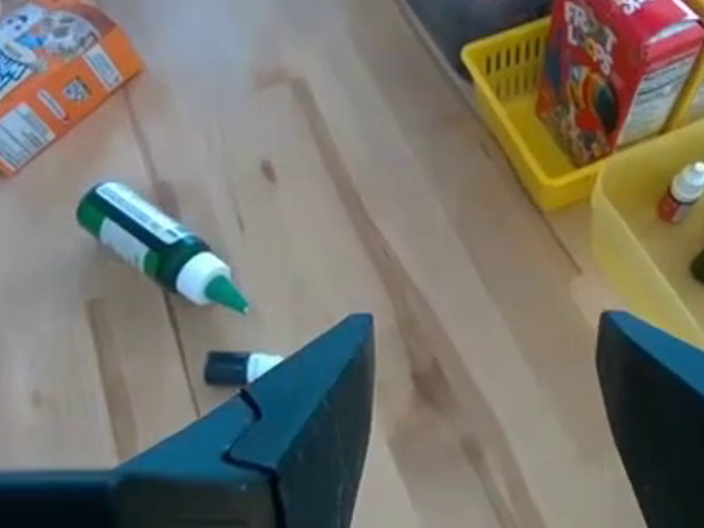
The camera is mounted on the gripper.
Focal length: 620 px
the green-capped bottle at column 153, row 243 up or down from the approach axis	down
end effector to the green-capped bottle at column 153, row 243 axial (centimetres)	22
